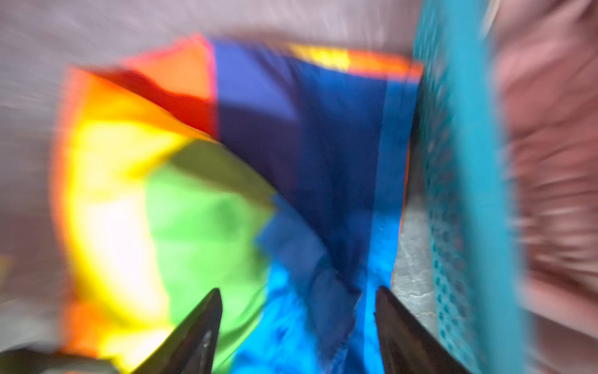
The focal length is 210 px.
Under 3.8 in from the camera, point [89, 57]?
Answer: no
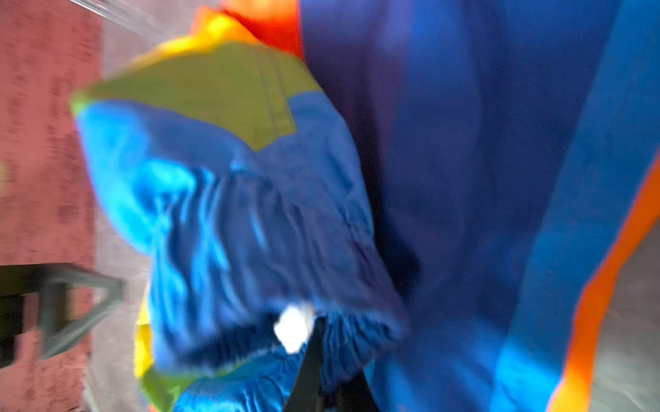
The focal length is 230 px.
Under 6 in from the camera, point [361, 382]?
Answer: yes
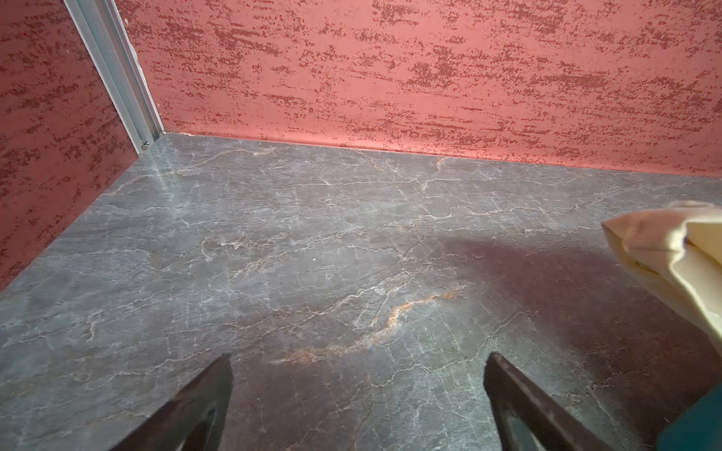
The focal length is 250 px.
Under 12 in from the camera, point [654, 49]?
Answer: no
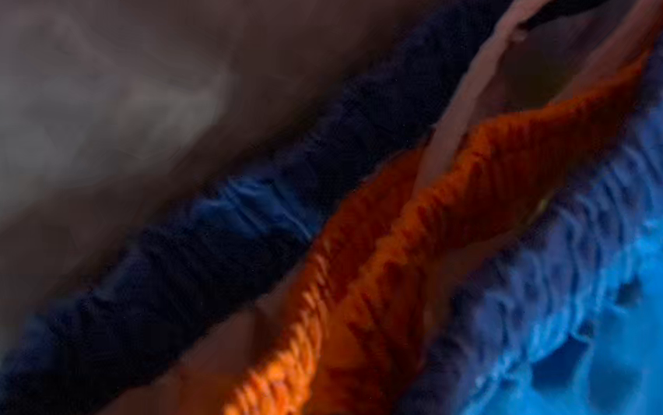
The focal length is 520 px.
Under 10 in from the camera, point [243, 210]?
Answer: yes
